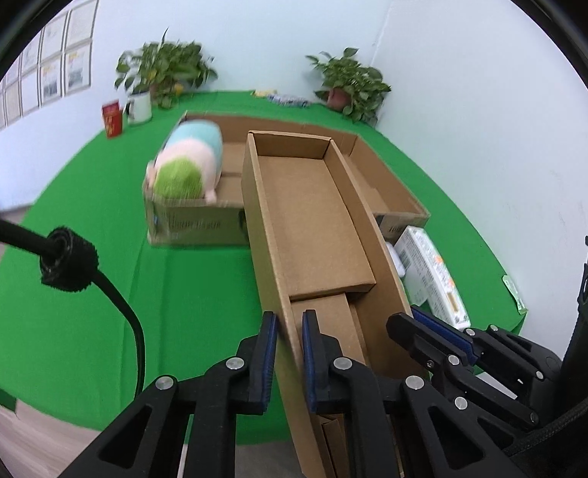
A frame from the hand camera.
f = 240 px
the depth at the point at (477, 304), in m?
0.363 m
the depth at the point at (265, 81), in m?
1.009 m
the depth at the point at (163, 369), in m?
0.180 m
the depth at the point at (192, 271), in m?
0.258 m
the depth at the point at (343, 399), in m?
0.063 m
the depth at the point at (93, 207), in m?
0.291 m
